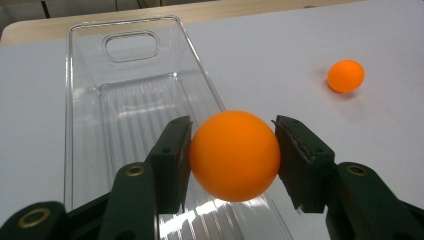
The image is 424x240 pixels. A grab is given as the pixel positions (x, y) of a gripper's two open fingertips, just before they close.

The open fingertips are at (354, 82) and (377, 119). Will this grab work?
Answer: No

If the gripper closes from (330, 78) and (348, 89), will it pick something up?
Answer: No

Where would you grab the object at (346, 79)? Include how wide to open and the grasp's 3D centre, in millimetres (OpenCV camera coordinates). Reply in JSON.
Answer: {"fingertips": [[317, 71], [362, 96]], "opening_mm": 61, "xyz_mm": [162, -46, 275]}

